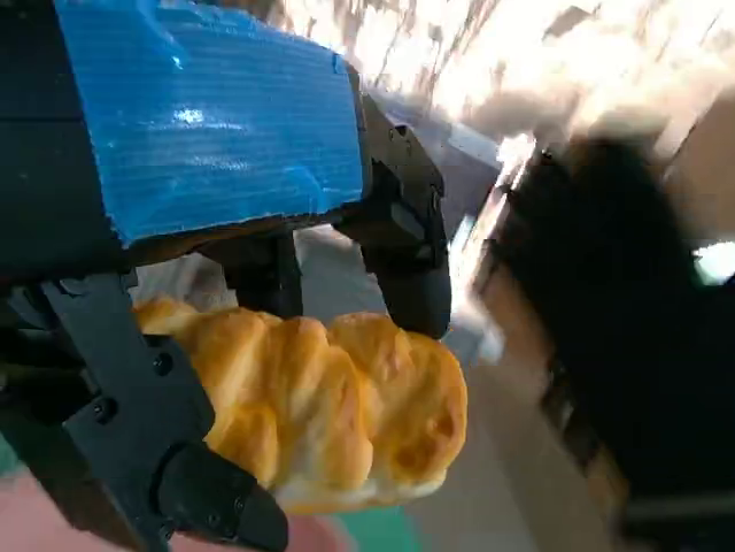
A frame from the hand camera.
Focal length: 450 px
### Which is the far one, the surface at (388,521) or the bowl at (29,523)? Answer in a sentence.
The surface at (388,521) lies farther out.

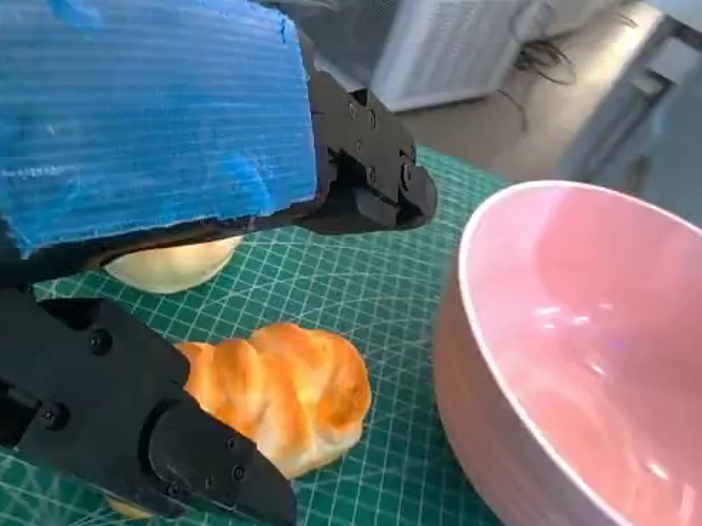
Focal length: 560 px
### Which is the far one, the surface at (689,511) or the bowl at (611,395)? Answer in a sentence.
The bowl at (611,395) lies farther out.

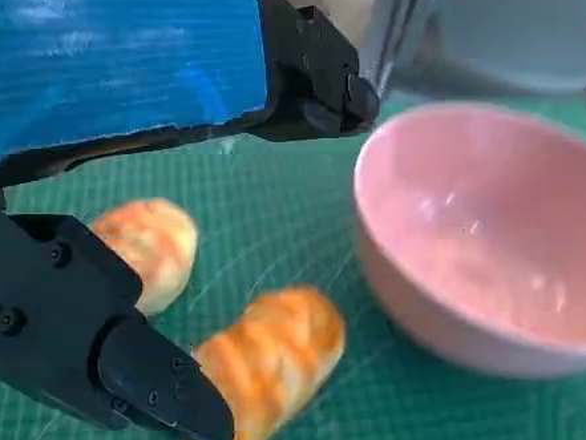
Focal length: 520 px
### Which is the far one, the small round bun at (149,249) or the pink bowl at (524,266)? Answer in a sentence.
The pink bowl lies farther out.

